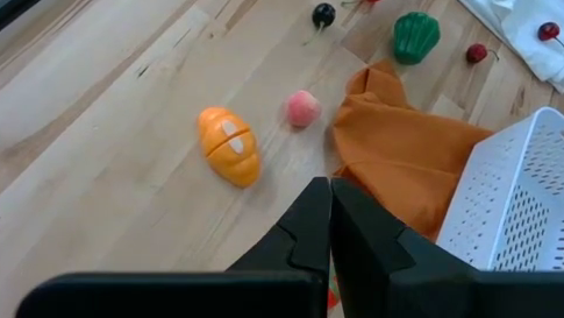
how far to strafe and how far to raise or lower to aim at the white basket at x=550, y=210
(in mm)

right by 265, down by 168

how far to strafe and how far to raise or lower to aim at the green pepper
(in mm)

right by 111, up by 23

how far forward along the tool axis is the white basket relative to the finger tips
(in mm) Digits only.

264

How far are the fingers' ends from the pink produce (mm)? Digits only.

235

